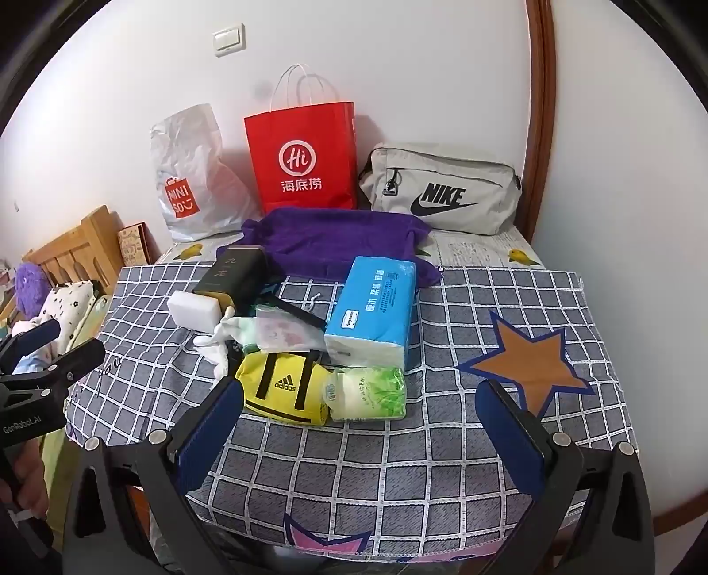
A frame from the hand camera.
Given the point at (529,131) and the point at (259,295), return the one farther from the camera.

The point at (529,131)

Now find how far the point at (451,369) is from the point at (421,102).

621 millimetres

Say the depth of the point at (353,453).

238 millimetres

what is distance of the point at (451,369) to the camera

299 millimetres

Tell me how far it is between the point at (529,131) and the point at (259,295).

789 millimetres

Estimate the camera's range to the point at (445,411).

253 millimetres

